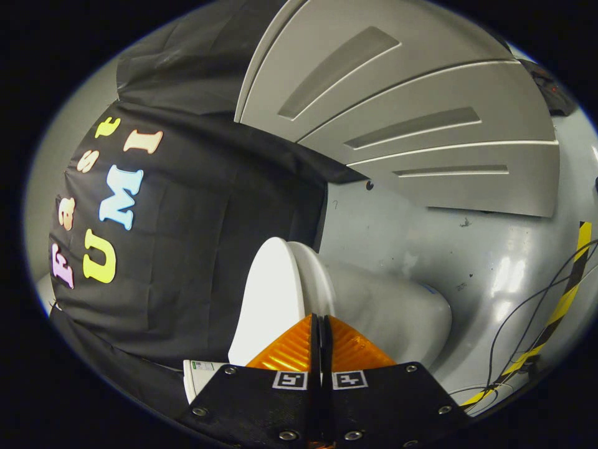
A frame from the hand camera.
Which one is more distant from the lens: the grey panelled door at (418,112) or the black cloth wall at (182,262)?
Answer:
the black cloth wall
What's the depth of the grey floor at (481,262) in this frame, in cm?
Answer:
31.3 cm
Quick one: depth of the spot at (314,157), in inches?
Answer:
34.5 in
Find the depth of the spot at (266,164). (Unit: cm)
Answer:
102.7 cm
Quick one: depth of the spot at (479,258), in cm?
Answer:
32.0 cm
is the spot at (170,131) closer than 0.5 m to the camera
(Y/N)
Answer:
N
